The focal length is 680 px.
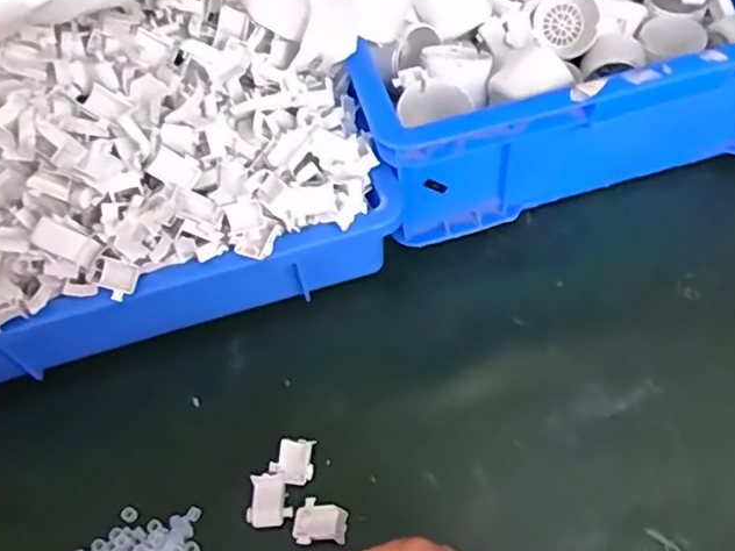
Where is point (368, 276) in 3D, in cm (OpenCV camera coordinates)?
(0.1, 0.2, 55.1)

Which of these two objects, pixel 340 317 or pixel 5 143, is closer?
pixel 5 143

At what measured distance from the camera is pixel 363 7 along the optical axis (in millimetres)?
545

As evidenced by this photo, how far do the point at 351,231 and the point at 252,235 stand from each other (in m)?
0.069

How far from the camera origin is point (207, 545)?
43.4 centimetres

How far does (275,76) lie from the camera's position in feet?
1.648

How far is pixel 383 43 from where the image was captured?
0.570 meters

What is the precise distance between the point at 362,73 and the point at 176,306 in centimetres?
21.7

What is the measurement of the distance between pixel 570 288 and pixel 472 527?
20.9 centimetres

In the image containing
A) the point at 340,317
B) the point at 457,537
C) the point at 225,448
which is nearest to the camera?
the point at 457,537

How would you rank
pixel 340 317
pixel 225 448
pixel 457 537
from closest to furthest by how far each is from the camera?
pixel 457 537, pixel 225 448, pixel 340 317

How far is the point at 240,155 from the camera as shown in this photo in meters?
0.484

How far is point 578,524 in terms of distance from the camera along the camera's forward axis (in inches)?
16.52

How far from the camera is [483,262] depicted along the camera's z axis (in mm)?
560

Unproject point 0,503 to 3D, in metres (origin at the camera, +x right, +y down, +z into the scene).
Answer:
(-0.260, 0.163, 0.479)

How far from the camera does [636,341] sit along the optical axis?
496 mm

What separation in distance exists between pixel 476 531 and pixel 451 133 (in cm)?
27.1

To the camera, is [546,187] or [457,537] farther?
[546,187]

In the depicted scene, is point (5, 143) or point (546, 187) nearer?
point (5, 143)

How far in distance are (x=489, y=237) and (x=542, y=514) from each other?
0.237 m

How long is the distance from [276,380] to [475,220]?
20.8 cm

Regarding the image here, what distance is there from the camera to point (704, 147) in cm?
59.0

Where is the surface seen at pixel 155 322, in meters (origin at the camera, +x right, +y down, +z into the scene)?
(-0.156, 0.036, 0.505)
